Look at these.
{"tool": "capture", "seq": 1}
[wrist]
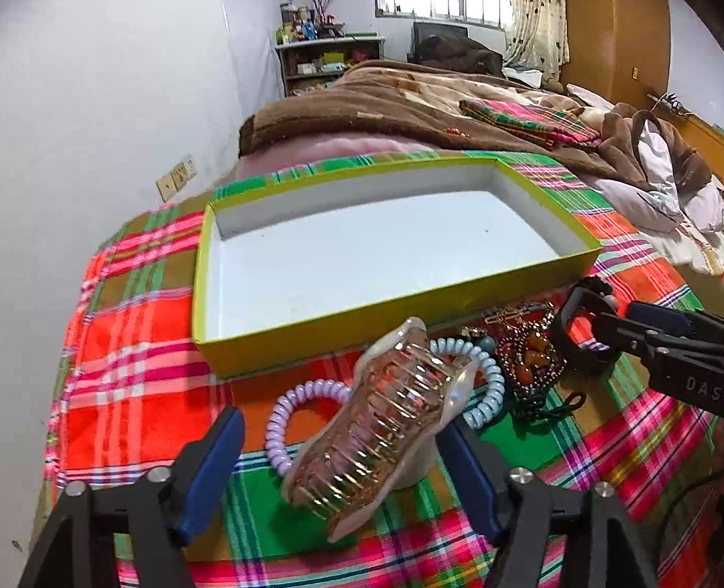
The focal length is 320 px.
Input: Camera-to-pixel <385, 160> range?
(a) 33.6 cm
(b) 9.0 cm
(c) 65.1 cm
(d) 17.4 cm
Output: (a)
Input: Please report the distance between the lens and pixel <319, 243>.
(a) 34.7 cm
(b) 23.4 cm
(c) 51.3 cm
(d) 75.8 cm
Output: (b)
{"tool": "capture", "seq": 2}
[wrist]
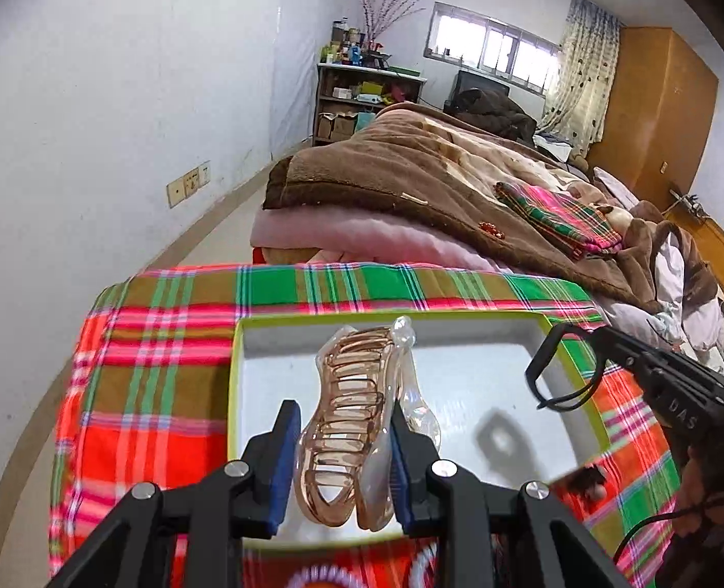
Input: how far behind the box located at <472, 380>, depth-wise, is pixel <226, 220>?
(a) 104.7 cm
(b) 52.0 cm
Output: (a)
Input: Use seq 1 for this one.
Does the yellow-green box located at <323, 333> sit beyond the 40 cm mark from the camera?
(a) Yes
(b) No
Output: (b)
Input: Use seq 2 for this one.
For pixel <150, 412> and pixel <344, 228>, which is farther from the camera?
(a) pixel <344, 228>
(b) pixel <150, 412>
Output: (a)
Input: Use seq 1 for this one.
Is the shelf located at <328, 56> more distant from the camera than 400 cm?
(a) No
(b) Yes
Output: (a)
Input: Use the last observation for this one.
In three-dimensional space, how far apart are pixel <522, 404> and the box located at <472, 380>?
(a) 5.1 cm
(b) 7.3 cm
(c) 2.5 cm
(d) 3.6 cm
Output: (a)
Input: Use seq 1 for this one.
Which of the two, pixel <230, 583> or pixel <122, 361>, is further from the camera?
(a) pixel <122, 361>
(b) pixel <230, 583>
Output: (a)
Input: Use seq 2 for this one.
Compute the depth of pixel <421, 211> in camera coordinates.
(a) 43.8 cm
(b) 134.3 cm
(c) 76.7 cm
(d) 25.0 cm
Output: (a)
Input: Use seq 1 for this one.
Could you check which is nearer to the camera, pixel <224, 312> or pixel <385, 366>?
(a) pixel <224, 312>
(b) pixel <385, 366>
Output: (b)
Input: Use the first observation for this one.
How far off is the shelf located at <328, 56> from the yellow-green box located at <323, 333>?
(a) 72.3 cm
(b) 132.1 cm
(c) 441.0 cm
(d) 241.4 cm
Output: (d)
